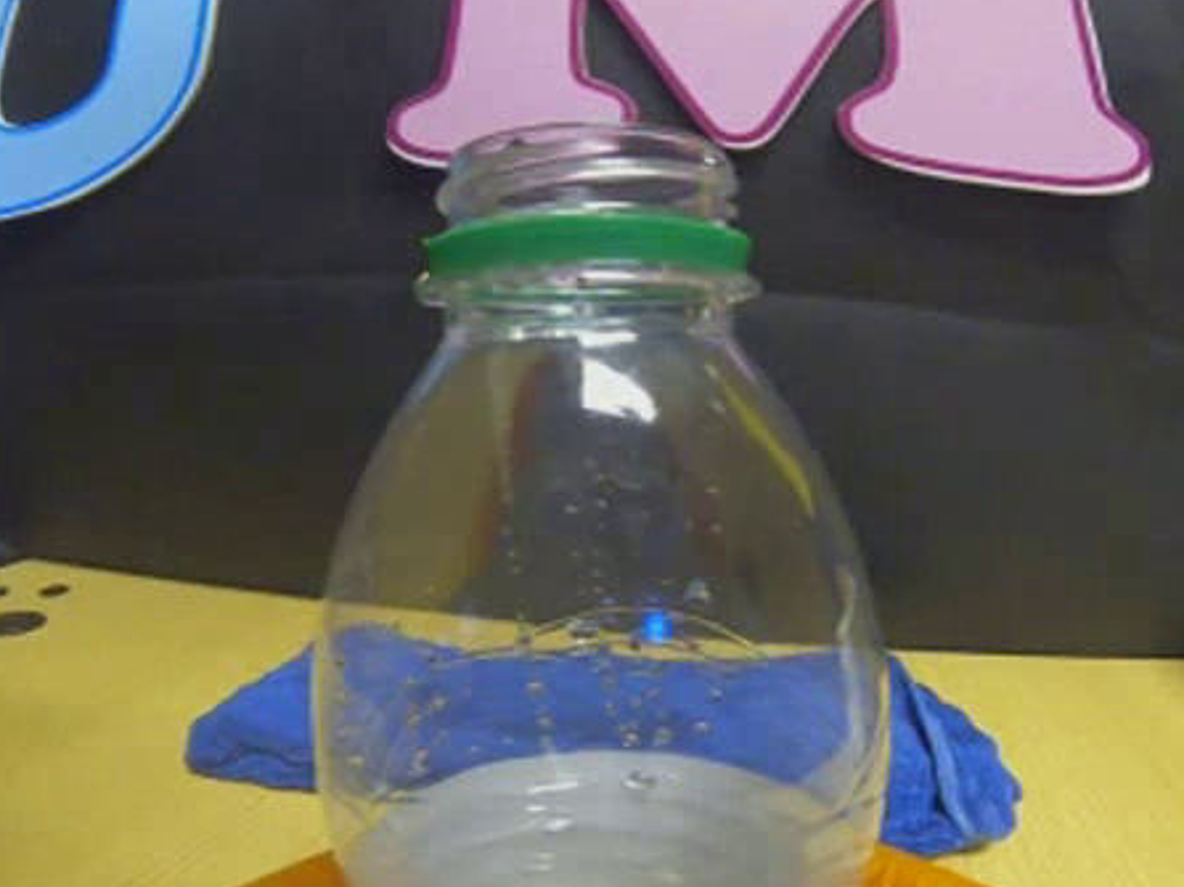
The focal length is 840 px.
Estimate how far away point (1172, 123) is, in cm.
31.7
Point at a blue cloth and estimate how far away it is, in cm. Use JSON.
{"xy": [769, 721], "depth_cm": 8.0}
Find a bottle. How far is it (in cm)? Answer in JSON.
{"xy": [605, 729], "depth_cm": 7.8}
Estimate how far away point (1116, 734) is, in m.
0.36
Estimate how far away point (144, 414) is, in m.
0.47
